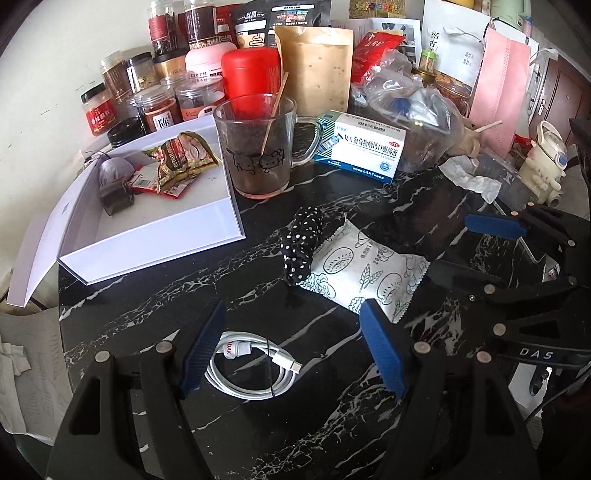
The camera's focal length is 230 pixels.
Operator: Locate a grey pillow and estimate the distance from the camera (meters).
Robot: Not in view.
Operator: Find the open white box and give the pixel.
Robot: (147,235)
Operator: Which is closer to the camera if you compare the spot at (185,194) and the spot at (263,360)?
Robot: spot at (263,360)
